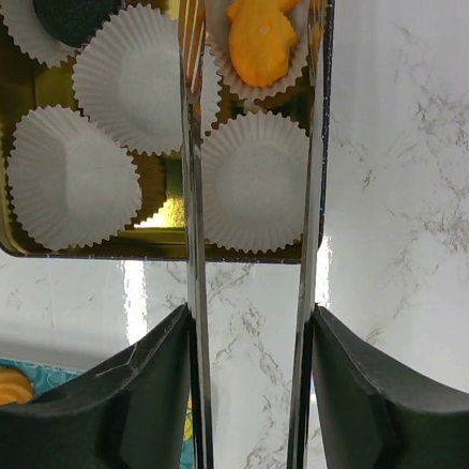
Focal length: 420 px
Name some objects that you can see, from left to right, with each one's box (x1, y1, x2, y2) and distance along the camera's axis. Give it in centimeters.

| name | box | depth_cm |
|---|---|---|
| white paper cupcake liner | [7, 107, 141, 251] | 24.3 |
| white paper cupcake liner | [73, 4, 221, 154] | 21.7 |
| white paper cupcake liner | [202, 112, 308, 252] | 22.5 |
| white paper cupcake liner | [207, 0, 309, 101] | 21.7 |
| orange round object | [227, 0, 298, 87] | 21.3 |

